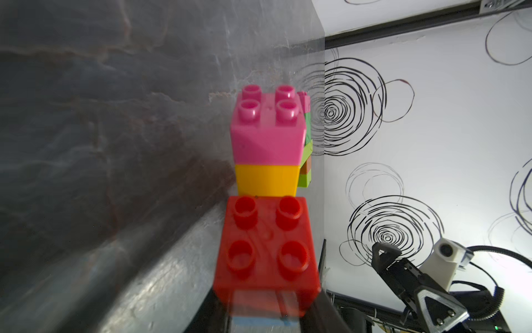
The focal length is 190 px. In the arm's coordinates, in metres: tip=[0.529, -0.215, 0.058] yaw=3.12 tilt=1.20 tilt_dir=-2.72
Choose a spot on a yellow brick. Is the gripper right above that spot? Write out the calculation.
Yellow brick: pixel (270, 176)
Where the gripper would land: (200, 256)
Offset right in the picture ~ -0.002 m
Offset up in the picture ~ 0.047 m
Picture right, in the arm's axes = (cos(yaw), sin(yaw)) = (cos(3.12), sin(3.12)) = (-1.000, 0.022)
Picture up, in the arm's axes = (-sin(yaw), cos(yaw)) = (-0.022, -1.000)
Move = offset right * picture right + offset up * picture up = -0.002 * (-1.000, 0.022) + 0.047 * (-0.022, -1.000) = (0.001, -0.047) m
Target = tip + move = (0.529, -0.215) + (0.001, -0.047) = (0.530, -0.262) m
Distance to move = sqrt(0.001**2 + (-0.047)**2) = 0.047 m
Lined up (within 0.02 m)? 0.047 >= 0.02, so no
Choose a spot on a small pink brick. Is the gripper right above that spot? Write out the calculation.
Small pink brick: pixel (285, 91)
Where the gripper would land: (200, 256)
Offset right in the picture ~ 0.001 m
Offset up in the picture ~ 0.084 m
Picture right, in the arm's axes = (cos(yaw), sin(yaw)) = (cos(3.12), sin(3.12)) = (-1.000, 0.022)
Picture up, in the arm's axes = (-sin(yaw), cos(yaw)) = (-0.022, -1.000)
Move = offset right * picture right + offset up * picture up = 0.001 * (-1.000, 0.022) + 0.084 * (-0.022, -1.000) = (-0.003, -0.084) m
Target = tip + move = (0.529, -0.215) + (-0.003, -0.084) = (0.526, -0.299) m
Distance to move = sqrt((-0.003)**2 + (-0.084)**2) = 0.084 m
Lined up (within 0.02 m)? 0.084 >= 0.02, so no
